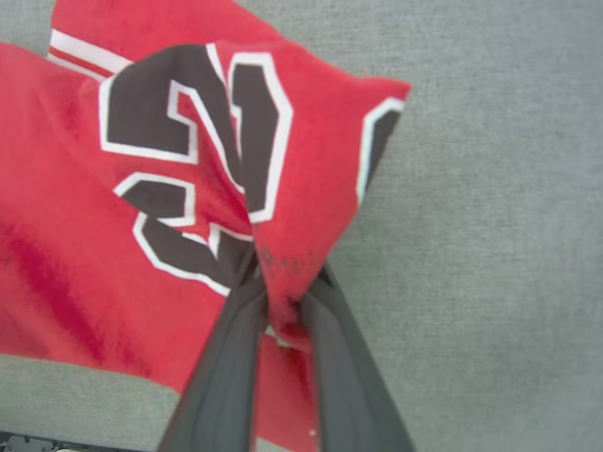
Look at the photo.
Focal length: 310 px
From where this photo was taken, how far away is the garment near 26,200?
0.140 m
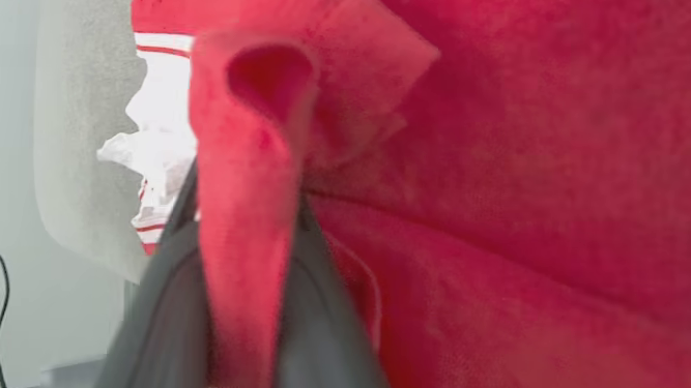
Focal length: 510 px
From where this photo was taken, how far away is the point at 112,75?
0.367 m
